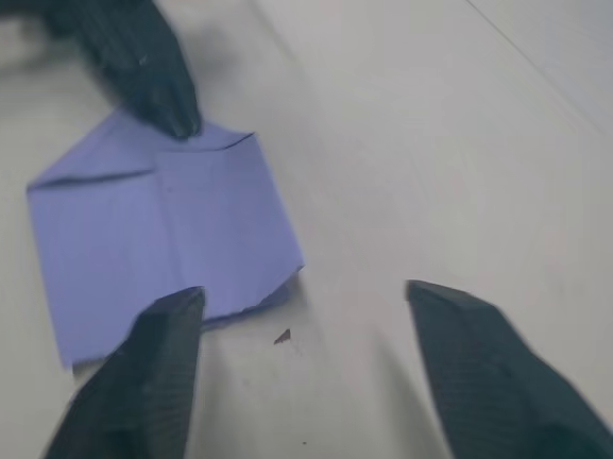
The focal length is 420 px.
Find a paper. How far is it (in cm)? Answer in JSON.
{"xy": [143, 215], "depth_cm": 15.3}
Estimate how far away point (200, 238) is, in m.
0.150
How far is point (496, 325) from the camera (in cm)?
7.4
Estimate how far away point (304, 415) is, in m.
0.125
